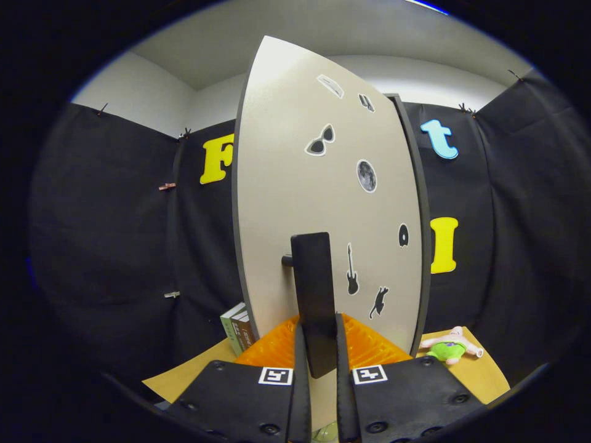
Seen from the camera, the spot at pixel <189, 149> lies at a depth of 110cm.
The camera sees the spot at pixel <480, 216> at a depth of 70cm.
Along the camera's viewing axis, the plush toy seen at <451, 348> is 36cm out.
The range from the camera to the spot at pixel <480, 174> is 69cm.
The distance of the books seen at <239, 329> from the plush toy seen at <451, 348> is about 72cm.
